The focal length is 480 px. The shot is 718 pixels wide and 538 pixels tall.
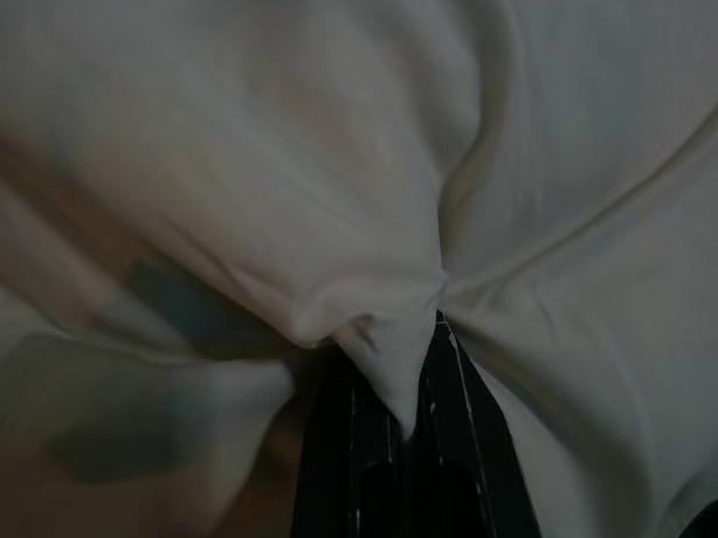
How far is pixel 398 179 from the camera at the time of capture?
0.080 meters

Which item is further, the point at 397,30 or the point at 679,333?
the point at 679,333

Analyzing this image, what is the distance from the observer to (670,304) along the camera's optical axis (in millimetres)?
110

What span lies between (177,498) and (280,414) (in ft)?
0.078

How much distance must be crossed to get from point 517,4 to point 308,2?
0.115 feet

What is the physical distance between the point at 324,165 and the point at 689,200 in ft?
0.298

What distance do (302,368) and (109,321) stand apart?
0.117ft

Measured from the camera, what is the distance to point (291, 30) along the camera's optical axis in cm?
7.1

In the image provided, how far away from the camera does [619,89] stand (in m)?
0.096

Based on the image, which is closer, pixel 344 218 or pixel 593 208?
pixel 344 218

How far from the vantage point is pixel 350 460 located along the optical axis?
65 mm

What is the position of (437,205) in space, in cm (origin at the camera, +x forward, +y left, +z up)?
(9.0, -1.5, 1.2)

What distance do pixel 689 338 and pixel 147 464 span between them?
0.119 meters

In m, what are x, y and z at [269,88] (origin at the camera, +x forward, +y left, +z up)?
(0.072, 0.014, 0.028)

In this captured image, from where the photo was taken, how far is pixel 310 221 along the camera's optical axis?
70mm

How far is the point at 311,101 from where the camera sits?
0.073 m

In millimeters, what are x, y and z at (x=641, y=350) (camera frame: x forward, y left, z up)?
(106, -64, -18)

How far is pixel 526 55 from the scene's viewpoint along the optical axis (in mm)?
83

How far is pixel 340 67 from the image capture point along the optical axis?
0.241 ft

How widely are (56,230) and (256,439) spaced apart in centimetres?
4.9

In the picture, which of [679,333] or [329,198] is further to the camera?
[679,333]
